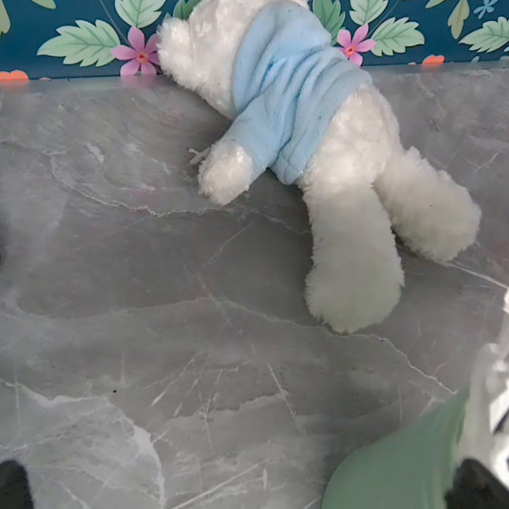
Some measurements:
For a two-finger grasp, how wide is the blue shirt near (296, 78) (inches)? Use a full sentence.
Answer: The real width of the blue shirt near (296, 78) is roughly 3.6 inches.
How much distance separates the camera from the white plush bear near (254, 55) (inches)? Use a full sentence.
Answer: From the lens, the white plush bear near (254, 55) is about 15.0 inches away.
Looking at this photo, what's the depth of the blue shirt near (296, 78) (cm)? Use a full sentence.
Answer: The camera sees the blue shirt near (296, 78) at a depth of 37.0 centimetres.
